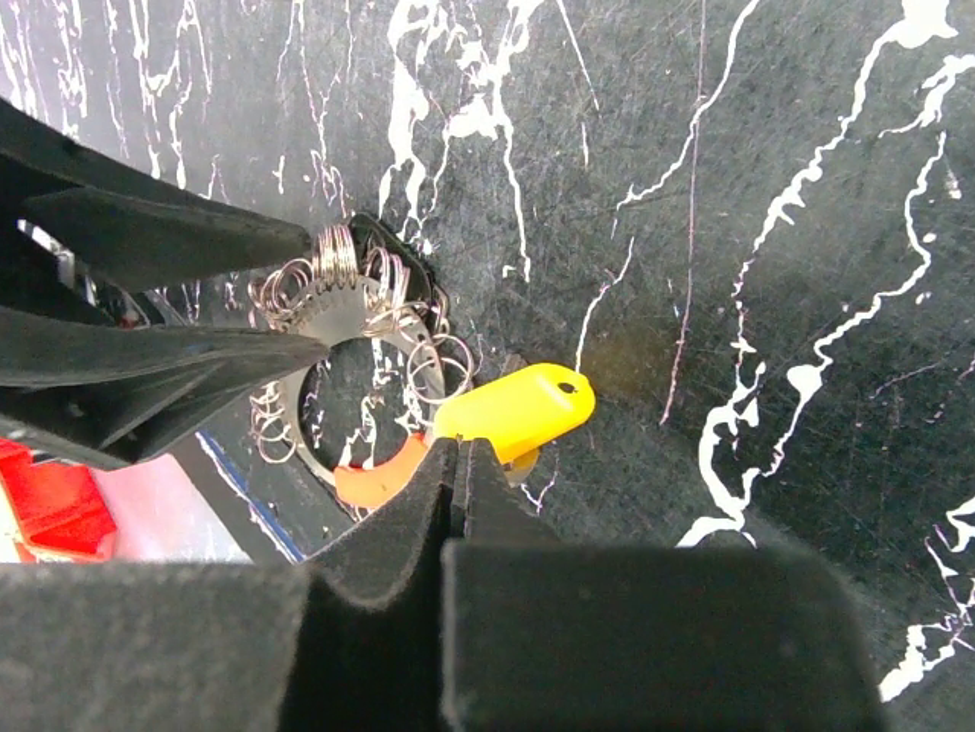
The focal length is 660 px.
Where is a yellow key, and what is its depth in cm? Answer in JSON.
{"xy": [527, 407], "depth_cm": 16.6}
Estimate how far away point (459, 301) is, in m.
0.212
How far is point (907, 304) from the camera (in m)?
0.124
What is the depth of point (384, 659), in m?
0.051
